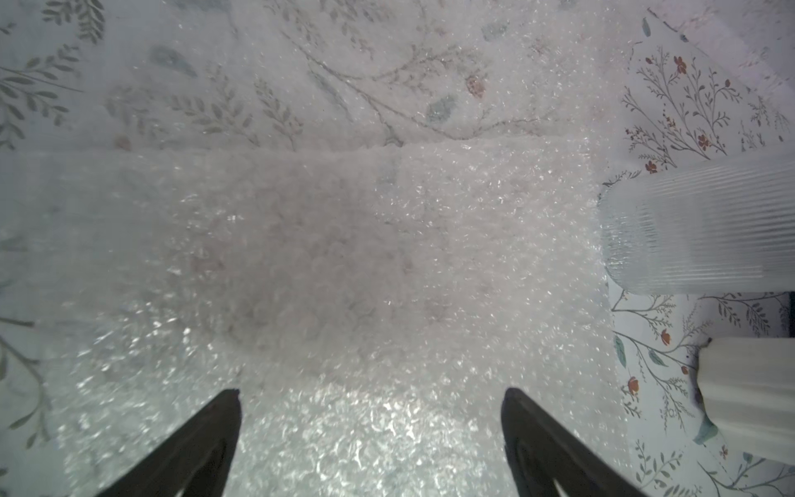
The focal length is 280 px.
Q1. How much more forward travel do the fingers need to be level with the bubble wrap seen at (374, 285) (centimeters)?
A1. 6.5 cm.

